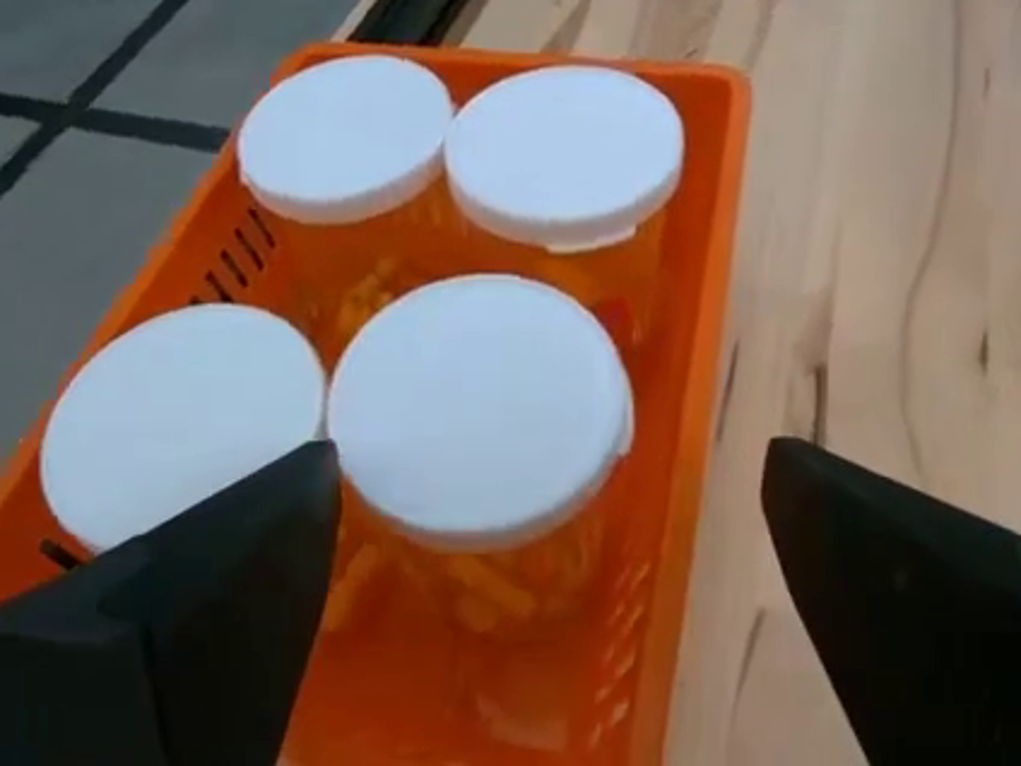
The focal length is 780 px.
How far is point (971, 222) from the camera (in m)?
0.210
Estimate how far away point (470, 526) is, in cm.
10.3
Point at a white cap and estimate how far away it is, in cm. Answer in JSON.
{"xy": [196, 401], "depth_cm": 11.9}
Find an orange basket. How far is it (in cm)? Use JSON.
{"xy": [420, 694], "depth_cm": 15.4}
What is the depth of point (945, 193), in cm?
21.7
